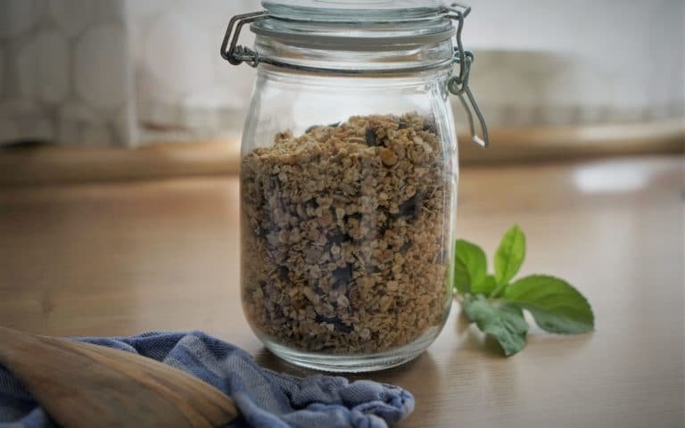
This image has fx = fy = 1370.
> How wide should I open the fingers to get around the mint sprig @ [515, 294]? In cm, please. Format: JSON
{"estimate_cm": 5.5}
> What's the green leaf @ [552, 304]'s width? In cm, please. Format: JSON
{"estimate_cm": 2.7}
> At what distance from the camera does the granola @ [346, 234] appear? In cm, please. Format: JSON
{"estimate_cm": 61.5}
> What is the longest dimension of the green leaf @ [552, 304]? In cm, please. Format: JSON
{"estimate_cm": 4.7}
